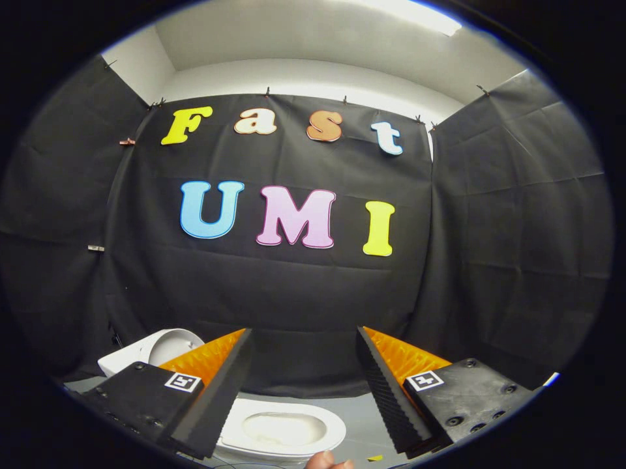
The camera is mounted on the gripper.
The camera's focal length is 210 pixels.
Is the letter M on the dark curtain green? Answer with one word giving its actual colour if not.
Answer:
Purple
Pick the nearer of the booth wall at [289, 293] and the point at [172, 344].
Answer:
the point at [172, 344]
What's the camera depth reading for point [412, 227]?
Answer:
approximately 106.7 cm
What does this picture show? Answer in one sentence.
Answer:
A fisheye view shows a gripper's two jaws in front of black curtains with colourful letters spelling "Fast UMI", with white objects below.
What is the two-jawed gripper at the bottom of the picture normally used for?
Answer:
It is used for grasping and holding objects.
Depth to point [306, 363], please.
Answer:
approximately 94.4 cm
